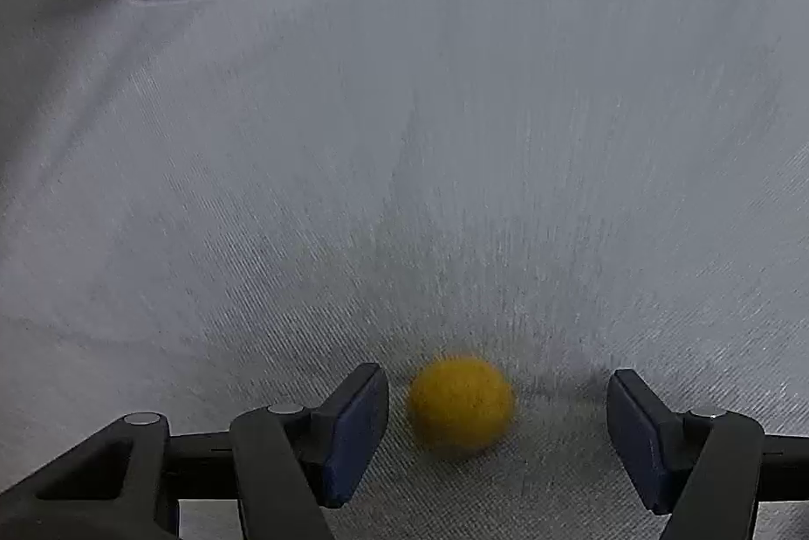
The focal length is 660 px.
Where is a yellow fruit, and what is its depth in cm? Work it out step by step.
Location: (458, 400)
Endpoints: (407, 406), (513, 406)
Size in pixels = 513 - 407 = 106 px
Real size ≈ 2.6 cm
Distance = focal length · real size / size in pixels = 660 · 2.6 / 106 = 16.2 cm
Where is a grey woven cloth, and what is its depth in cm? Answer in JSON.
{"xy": [798, 191], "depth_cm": 19.3}
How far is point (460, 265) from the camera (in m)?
0.196
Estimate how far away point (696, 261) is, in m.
0.186
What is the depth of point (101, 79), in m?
0.288
